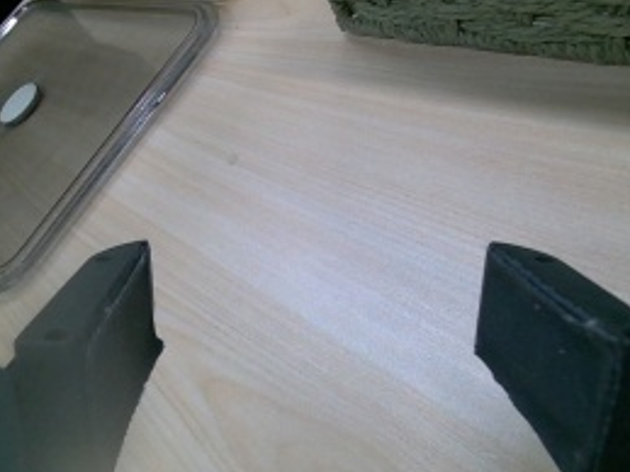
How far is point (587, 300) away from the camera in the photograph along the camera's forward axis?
7.7 centimetres

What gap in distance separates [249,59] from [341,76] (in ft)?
0.204

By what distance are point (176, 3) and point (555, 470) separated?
31.9 centimetres

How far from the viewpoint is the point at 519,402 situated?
8.9cm

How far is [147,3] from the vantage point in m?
0.349

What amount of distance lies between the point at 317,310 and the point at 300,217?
4.0 centimetres

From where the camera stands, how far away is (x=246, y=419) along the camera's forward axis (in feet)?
0.542

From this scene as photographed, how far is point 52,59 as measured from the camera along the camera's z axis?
37.7 centimetres

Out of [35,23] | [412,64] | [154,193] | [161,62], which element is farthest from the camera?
[35,23]

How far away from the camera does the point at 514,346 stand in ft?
0.293

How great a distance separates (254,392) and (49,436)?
0.348ft

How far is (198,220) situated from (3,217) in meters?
0.146

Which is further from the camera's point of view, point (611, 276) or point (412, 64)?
point (412, 64)

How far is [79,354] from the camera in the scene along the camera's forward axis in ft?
0.211

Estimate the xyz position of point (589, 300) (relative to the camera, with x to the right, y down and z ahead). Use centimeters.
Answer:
(3.8, 0.9, 7.7)

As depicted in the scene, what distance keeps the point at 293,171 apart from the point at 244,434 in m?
0.101

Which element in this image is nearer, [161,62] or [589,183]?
[589,183]

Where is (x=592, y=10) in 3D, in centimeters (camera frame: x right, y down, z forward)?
(8.1, -6.6, 16.3)

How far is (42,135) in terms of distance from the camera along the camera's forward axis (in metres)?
0.322

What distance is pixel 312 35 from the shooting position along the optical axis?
0.254 metres

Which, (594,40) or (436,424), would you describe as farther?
(594,40)

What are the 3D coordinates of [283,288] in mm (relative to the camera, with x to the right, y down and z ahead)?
(-12, 18, 185)

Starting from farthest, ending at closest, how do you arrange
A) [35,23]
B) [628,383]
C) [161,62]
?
[35,23] > [161,62] > [628,383]
